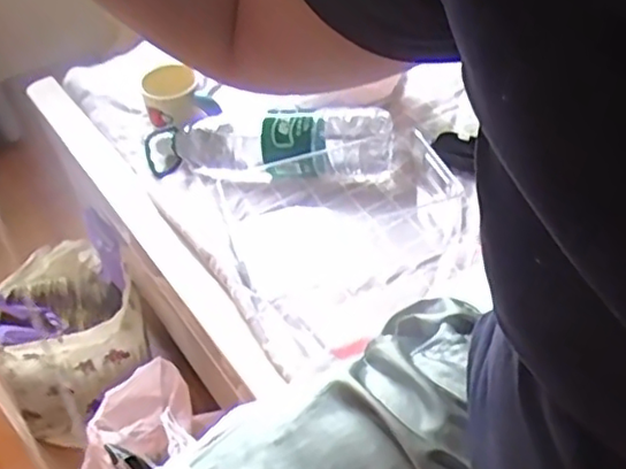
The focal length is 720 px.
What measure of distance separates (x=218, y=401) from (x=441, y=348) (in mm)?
828

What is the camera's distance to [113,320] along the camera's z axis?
1.089m

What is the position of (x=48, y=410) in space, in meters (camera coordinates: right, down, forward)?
(-0.434, 0.291, 1.202)

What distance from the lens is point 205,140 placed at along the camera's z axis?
969 millimetres

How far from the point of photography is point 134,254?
115.2 centimetres

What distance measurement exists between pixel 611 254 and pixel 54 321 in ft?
3.391

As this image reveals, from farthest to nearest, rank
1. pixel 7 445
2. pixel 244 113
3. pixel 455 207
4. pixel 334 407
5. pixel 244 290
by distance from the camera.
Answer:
pixel 7 445 > pixel 244 113 > pixel 455 207 > pixel 244 290 > pixel 334 407

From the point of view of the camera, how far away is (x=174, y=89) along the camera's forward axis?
102.7cm

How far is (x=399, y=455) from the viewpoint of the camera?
0.447 m

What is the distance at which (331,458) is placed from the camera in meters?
0.456

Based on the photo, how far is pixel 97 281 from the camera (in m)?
1.239

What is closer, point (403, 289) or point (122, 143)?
point (403, 289)

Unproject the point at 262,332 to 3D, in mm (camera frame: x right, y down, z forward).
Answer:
(-52, 102, 745)

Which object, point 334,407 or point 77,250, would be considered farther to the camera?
point 77,250

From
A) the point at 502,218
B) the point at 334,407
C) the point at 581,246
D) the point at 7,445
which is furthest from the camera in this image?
the point at 7,445

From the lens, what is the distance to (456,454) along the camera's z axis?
0.429 meters

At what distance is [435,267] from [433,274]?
0.53 inches

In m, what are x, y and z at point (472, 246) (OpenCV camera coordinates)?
(0.181, 0.014, 0.809)

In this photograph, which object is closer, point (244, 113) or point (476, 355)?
point (476, 355)

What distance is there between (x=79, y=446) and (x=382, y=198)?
0.791 meters

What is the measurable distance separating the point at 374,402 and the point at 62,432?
0.948 m

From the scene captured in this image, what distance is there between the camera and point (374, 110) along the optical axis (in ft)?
3.125

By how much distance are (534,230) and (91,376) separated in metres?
0.990
